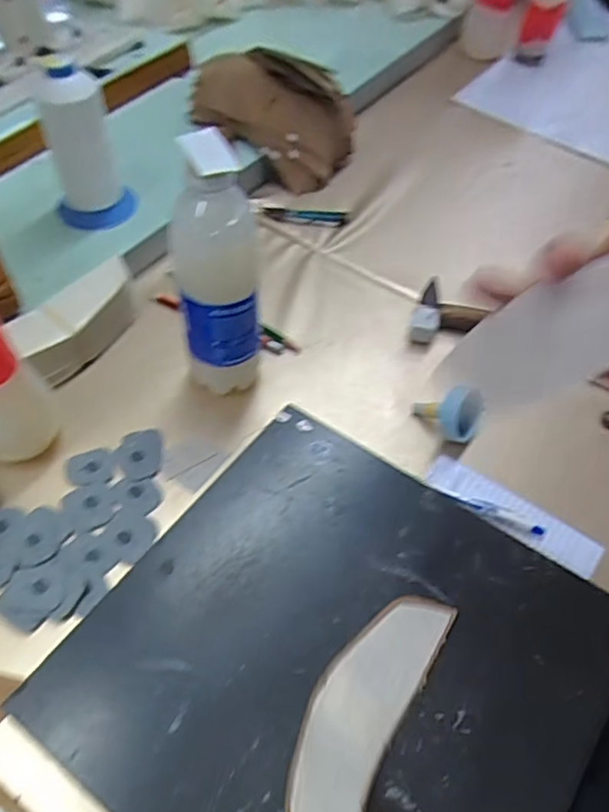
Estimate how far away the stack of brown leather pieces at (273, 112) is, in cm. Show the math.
Endpoints: (205, 62), (346, 164)
Physical span ≈ 20.0 cm
Span in the image = √((346 − 205)² + (164 − 62)²) = 174 px
Focal length ≈ 590 px
Distance = focal length × physical span ÷ span in the image = 590 × 20.0 ÷ 174 = 67.8 cm
